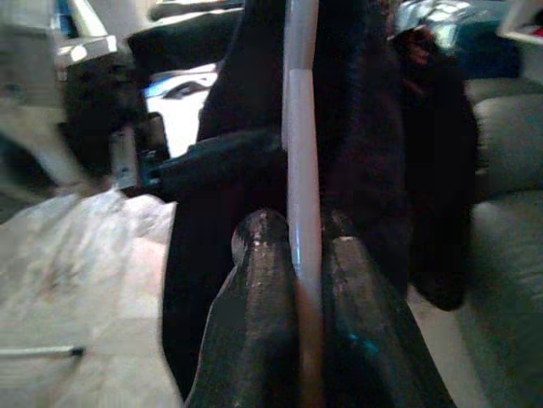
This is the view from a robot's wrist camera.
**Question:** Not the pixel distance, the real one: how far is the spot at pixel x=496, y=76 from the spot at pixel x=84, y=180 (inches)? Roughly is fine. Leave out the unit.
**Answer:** 41

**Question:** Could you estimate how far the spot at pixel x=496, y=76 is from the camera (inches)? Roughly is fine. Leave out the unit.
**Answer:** 34

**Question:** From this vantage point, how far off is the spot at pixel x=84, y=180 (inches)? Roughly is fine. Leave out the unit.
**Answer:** 6

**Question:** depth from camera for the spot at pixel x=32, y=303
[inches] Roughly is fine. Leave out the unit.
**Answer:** 41

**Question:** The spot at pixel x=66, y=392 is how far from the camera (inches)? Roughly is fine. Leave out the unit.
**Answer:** 33

